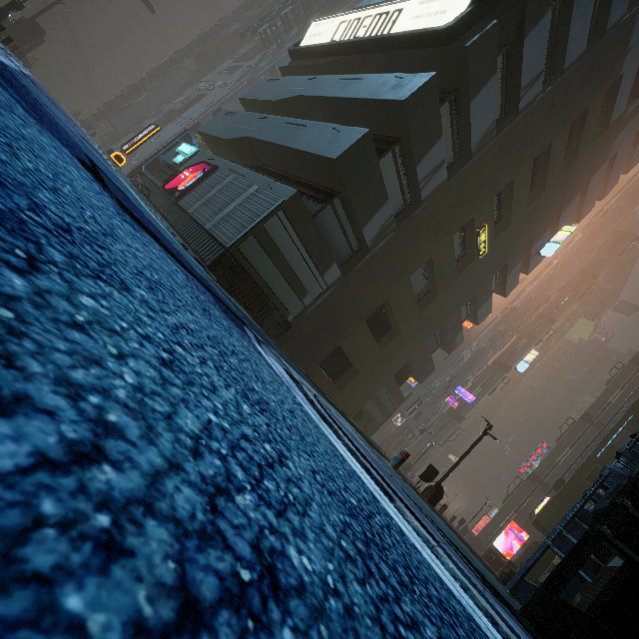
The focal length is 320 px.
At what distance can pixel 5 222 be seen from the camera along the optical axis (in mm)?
655

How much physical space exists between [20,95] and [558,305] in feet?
174

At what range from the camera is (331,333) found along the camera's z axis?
1373cm

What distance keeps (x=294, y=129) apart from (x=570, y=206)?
20.5m

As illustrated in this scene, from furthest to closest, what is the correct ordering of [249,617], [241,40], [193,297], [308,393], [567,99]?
1. [241,40]
2. [567,99]
3. [308,393]
4. [193,297]
5. [249,617]

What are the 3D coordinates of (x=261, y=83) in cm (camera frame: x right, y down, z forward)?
(-323, -1306, 1767)

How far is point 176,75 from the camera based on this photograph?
40594 millimetres

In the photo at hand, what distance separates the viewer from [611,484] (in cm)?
736

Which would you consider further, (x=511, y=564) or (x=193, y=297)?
(x=511, y=564)

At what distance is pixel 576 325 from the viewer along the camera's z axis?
231 feet

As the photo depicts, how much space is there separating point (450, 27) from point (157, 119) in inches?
1475

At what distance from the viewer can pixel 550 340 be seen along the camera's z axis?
199 feet

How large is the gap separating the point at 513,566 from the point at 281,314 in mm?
19578

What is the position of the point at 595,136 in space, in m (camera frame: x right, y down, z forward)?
(16.69, -11.07, 19.31)

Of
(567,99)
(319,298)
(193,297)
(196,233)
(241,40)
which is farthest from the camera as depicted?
(241,40)

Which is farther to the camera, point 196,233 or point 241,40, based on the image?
point 241,40

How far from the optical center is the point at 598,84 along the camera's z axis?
1614 centimetres

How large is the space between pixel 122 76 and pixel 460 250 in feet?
308

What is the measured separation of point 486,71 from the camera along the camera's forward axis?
1140 cm

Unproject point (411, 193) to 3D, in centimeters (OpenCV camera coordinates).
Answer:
(371, -508, 1285)

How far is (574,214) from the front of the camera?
23.0 m

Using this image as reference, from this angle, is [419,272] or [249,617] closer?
[249,617]

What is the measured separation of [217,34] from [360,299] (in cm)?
4762
